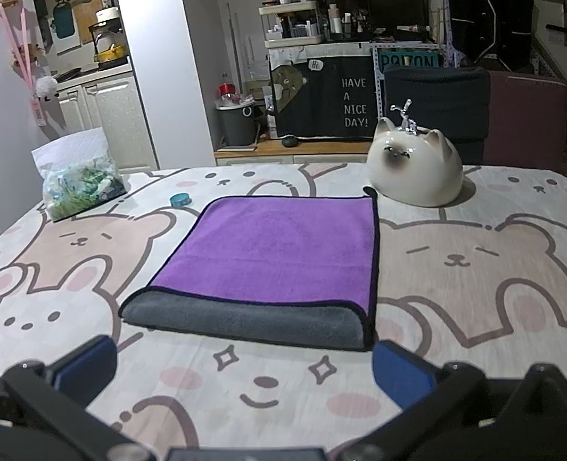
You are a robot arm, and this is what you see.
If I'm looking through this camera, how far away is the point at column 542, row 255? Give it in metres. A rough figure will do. The camera is 0.47 metres from the point at column 542, row 255.
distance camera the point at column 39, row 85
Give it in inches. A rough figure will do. I'd say 43 inches.
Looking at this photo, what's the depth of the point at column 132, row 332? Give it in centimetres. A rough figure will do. Roughly 44 centimetres.
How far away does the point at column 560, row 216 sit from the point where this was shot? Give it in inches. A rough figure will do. 21 inches or so.
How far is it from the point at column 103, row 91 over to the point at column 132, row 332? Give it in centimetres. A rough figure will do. It's about 245 centimetres.
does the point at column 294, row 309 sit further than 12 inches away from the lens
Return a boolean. True
